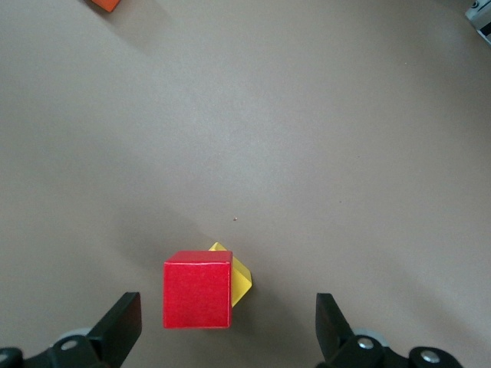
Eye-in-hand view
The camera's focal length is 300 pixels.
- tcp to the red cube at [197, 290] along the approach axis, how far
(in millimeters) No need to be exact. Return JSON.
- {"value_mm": 47}
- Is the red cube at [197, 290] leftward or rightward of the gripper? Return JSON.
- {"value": "left"}
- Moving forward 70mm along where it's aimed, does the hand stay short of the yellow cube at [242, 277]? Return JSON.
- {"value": true}
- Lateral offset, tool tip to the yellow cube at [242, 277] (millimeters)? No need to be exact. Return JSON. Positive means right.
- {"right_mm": 6}
